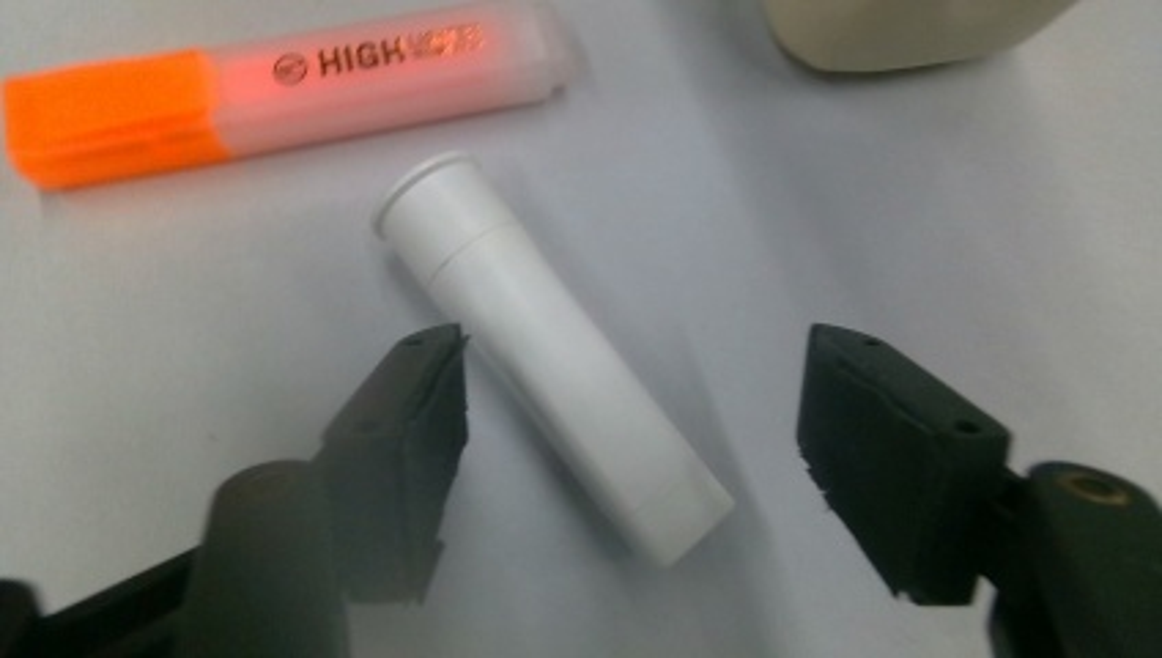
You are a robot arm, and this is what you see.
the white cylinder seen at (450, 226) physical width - 2 cm
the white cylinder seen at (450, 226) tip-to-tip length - 9 cm
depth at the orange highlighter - 12 cm
